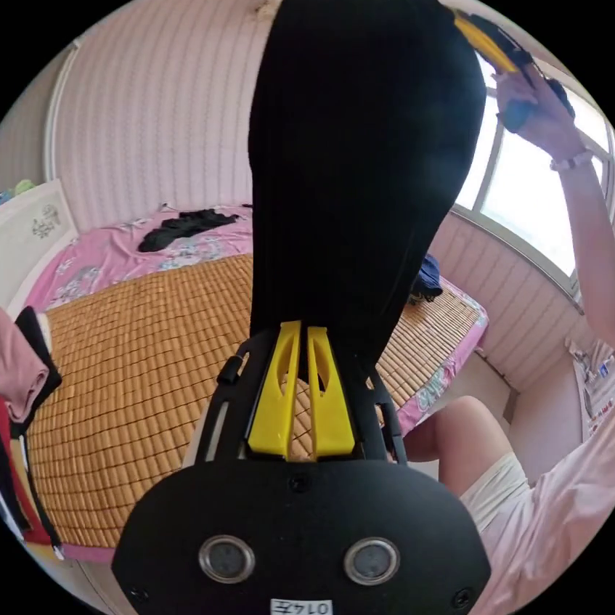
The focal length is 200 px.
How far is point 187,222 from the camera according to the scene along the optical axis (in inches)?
43.40

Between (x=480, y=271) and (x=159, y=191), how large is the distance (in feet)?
9.270

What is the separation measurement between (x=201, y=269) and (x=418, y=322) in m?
0.943

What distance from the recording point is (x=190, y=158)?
1.334 meters

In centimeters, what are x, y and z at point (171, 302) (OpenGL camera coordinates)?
(-47.5, 2.5, -62.3)

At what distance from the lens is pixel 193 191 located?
5.028ft

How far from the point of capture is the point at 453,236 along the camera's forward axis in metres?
1.485

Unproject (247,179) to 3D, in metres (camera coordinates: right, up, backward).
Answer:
(-0.581, 1.249, -1.729)

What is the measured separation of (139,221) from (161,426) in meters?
1.660

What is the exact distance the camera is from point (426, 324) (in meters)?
0.771

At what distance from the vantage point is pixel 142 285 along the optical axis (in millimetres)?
665

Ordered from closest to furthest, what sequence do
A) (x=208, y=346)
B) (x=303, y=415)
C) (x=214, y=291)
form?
(x=303, y=415)
(x=208, y=346)
(x=214, y=291)

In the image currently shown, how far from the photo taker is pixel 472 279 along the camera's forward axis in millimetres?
1404

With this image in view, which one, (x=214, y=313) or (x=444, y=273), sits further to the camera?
(x=444, y=273)

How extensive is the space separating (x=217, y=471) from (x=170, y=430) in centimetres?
44.2

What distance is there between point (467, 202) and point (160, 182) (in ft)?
8.881

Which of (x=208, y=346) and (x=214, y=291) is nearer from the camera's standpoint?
(x=208, y=346)

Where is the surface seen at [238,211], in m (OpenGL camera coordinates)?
(-0.543, 0.764, -1.475)

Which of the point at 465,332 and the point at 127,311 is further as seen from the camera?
the point at 465,332

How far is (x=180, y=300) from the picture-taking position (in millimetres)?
641

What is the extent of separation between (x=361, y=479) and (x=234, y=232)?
51.45 inches

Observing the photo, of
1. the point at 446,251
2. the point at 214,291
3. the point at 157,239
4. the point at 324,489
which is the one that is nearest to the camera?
the point at 324,489

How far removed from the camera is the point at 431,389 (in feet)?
1.767
